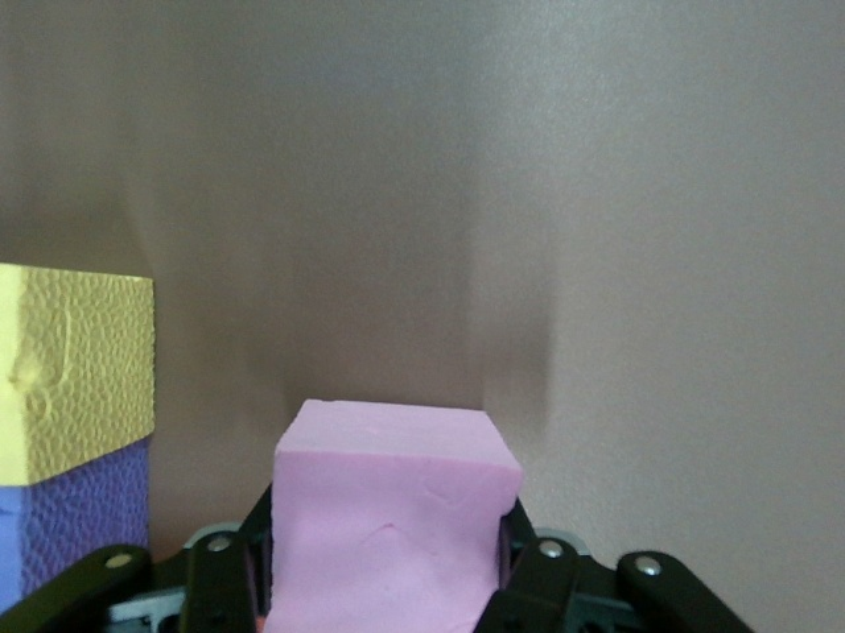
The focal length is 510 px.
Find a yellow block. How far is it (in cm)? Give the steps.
Location: (77, 330)
Edge pixels: (77, 272), (77, 464)
Span in the image = 464 − 272 = 192 px
Physical span ≈ 5.7 cm
Depth = focal length × physical span / span in the image = 510 × 5.7 / 192 = 15.1 cm
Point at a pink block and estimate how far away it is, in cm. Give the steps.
Location: (394, 493)
Edge pixels: (272, 515), (498, 528)
Span in the image = √((498 − 272)² + (528 − 515)²) = 226 px
Physical span ≈ 5.5 cm
Depth = focal length × physical span / span in the image = 510 × 5.5 / 226 = 12.4 cm
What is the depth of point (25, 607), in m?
0.092
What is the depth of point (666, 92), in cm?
17.6
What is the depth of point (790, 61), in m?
0.174
